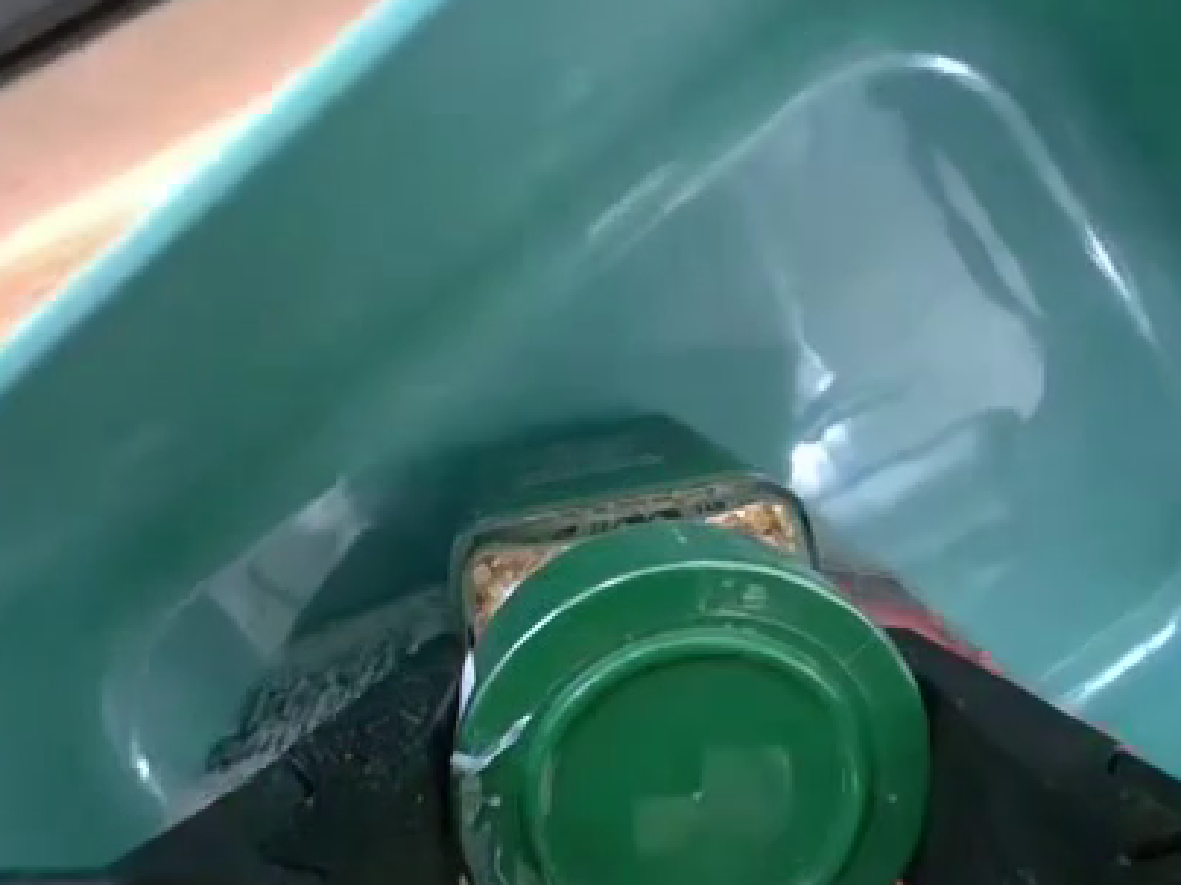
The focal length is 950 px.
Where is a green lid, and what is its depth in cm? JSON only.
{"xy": [691, 772], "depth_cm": 8.5}
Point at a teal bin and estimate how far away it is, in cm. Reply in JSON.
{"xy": [1027, 240], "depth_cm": 18.6}
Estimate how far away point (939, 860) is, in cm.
8.6
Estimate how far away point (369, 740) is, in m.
0.078
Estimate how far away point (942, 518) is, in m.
0.200
